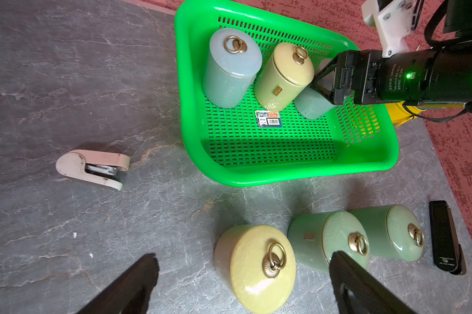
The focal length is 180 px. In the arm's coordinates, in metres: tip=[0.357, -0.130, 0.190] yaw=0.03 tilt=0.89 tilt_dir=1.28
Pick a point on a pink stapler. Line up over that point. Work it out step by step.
Pink stapler: pixel (91, 166)
Going straight down, the gripper lands at: (197, 242)
Error right in the picture ≈ -0.136 m
Error up in the picture ≈ 0.083 m
Picture right, in the arm's axes = (cos(yaw), sin(yaw)) = (cos(0.03), sin(0.03)) = (1.000, 0.030)
Picture up, in the arm's axes = (-sin(yaw), cos(yaw)) = (-0.030, 1.000)
Move = error right × picture right + error up × picture up = -0.136 × (1.000, 0.030) + 0.083 × (-0.030, 1.000) = (-0.138, 0.079) m
Target = tip + move = (0.357, -0.130) + (-0.138, 0.079) = (0.219, -0.051) m
Length of the move = √((-0.138)² + 0.079²) = 0.159 m
Lined up to begin with (within 0.02 m)? 0.159 ≥ 0.02, so no
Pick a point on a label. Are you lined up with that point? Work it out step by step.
Label: pixel (268, 118)
Going straight down, the gripper lands at: (197, 242)
Error right in the picture ≈ 0.117 m
Error up in the picture ≈ 0.210 m
Picture right, in the arm's axes = (cos(yaw), sin(yaw)) = (cos(0.03), sin(0.03)) = (1.000, 0.030)
Picture up, in the arm's axes = (-sin(yaw), cos(yaw)) = (-0.030, 1.000)
Move = error right × picture right + error up × picture up = 0.117 × (1.000, 0.030) + 0.210 × (-0.030, 1.000) = (0.111, 0.214) m
Target = tip + move = (0.357, -0.130) + (0.111, 0.214) = (0.468, 0.084) m
Length of the move = √(0.111² + 0.214²) = 0.241 m
Lined up (within 0.02 m)? 0.241 ≥ 0.02, so no
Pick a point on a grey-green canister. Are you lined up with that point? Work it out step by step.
Grey-green canister: pixel (391, 224)
Going straight down, the gripper lands at: (197, 242)
Error right in the picture ≈ 0.282 m
Error up in the picture ≈ 0.023 m
Picture right, in the arm's axes = (cos(yaw), sin(yaw)) = (cos(0.03), sin(0.03)) = (1.000, 0.030)
Picture up, in the arm's axes = (-sin(yaw), cos(yaw)) = (-0.030, 1.000)
Move = error right × picture right + error up × picture up = 0.282 × (1.000, 0.030) + 0.023 × (-0.030, 1.000) = (0.281, 0.031) m
Target = tip + move = (0.357, -0.130) + (0.281, 0.031) = (0.638, -0.099) m
Length of the move = √(0.281² + 0.031²) = 0.283 m
Lined up (within 0.02 m)? 0.283 ≥ 0.02, so no
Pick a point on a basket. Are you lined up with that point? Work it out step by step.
Basket: pixel (244, 155)
Going straight down, the gripper lands at: (197, 242)
Error right in the picture ≈ 0.069 m
Error up in the picture ≈ 0.130 m
Picture right, in the arm's axes = (cos(yaw), sin(yaw)) = (cos(0.03), sin(0.03)) = (1.000, 0.030)
Picture up, in the arm's axes = (-sin(yaw), cos(yaw)) = (-0.030, 1.000)
Move = error right × picture right + error up × picture up = 0.069 × (1.000, 0.030) + 0.130 × (-0.030, 1.000) = (0.065, 0.132) m
Target = tip + move = (0.357, -0.130) + (0.065, 0.132) = (0.422, 0.002) m
Length of the move = √(0.065² + 0.132²) = 0.147 m
Lined up (within 0.02 m)? 0.147 ≥ 0.02, so no
